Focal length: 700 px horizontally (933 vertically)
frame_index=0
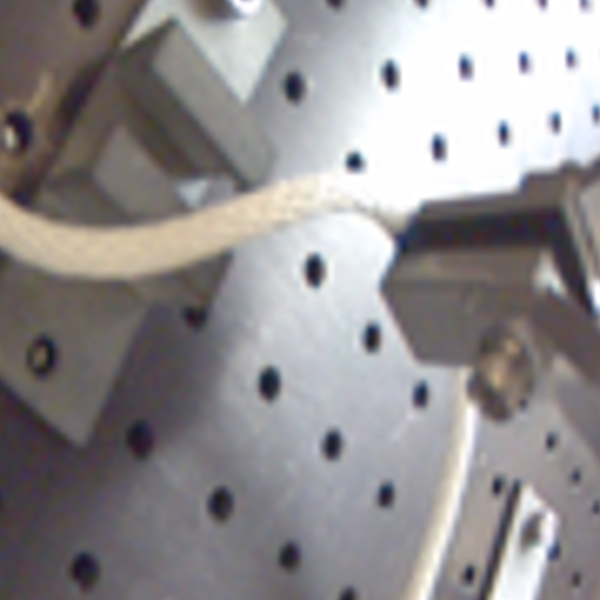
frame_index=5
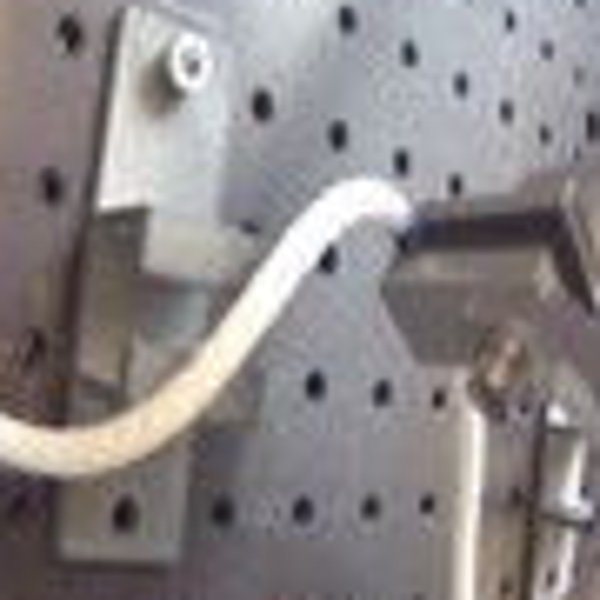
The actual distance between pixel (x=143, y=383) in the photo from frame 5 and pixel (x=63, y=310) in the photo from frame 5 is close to 1.1 inches.
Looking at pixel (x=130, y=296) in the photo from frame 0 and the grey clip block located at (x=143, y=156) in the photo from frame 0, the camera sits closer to the grey clip block located at (x=143, y=156) in the photo from frame 0.
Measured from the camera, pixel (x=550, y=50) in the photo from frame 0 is 9.4 inches away.
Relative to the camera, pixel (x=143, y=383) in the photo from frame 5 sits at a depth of 4.6 inches.
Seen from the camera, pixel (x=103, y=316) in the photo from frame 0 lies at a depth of 5.3 inches.
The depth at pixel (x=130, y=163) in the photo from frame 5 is 5.5 inches.
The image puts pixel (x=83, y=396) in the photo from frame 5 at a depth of 5.2 inches.
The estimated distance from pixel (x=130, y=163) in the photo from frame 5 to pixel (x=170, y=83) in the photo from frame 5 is 0.6 inches.
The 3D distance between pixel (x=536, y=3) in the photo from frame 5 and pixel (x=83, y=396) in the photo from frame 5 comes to 7.5 inches.
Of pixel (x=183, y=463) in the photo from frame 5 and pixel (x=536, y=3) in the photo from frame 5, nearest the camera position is pixel (x=183, y=463) in the photo from frame 5.
